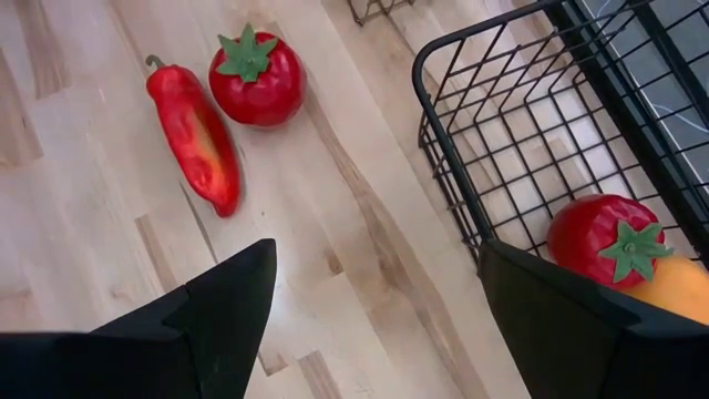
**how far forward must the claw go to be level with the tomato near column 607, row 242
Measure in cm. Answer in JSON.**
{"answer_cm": 11.6}

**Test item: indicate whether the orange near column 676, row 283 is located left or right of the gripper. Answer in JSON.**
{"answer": "right"}

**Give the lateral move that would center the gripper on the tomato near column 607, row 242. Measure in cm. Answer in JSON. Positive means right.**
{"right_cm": 15.9}

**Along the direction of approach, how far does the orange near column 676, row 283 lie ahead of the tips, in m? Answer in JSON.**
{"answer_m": 0.108}

